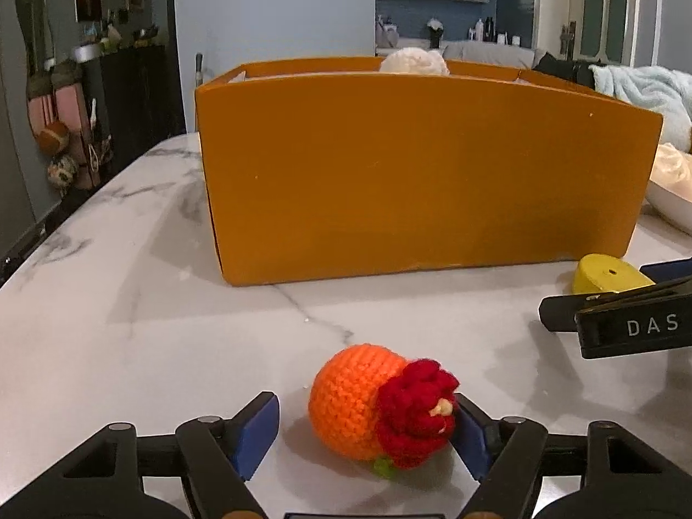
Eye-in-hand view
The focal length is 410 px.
Which one is the better candidate to cover up the other by being placed over it, the orange box near (341, 168) or the crocheted toy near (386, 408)?
The orange box
If you could just squeeze the orange box near (341, 168) through an opening, would the crocheted toy make it through that same opening?
Yes
